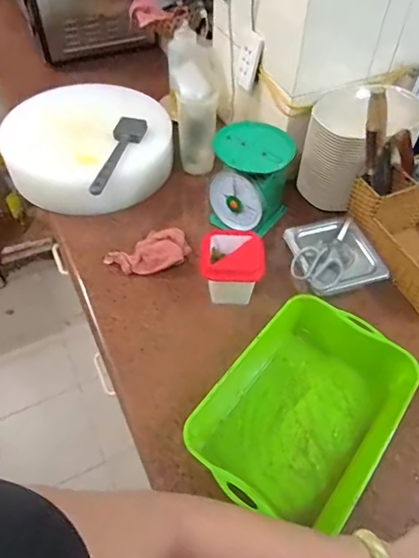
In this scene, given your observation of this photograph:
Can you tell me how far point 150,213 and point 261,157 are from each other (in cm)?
33.9

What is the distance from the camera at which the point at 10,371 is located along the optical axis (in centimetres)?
168.6

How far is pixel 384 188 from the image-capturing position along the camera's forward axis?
0.954m

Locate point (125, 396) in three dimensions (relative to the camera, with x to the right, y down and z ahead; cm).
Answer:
(-14.2, 20.1, 79.7)

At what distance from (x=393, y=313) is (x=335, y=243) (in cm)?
18.0

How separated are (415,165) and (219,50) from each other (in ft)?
1.825

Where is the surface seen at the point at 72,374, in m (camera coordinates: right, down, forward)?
(-0.502, 0.350, 1.726)

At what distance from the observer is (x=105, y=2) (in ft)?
4.380

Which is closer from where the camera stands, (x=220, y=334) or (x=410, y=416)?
(x=410, y=416)

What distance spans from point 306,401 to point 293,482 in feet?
0.435

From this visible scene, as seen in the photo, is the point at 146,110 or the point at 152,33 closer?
the point at 146,110

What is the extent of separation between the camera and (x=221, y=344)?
2.748 feet

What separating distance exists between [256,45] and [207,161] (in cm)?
27.8

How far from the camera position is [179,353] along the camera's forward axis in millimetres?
832

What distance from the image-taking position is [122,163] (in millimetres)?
1026

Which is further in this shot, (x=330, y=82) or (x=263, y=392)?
(x=330, y=82)

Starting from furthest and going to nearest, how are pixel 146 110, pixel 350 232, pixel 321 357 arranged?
1. pixel 146 110
2. pixel 350 232
3. pixel 321 357

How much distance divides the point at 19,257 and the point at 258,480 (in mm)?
1480

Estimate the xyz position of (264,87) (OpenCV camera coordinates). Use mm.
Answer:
(122, -424, 995)

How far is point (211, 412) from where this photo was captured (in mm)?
712

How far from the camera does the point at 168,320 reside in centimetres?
86.8

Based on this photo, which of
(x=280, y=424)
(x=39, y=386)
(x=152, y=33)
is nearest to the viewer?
(x=280, y=424)

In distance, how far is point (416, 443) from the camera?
2.414ft
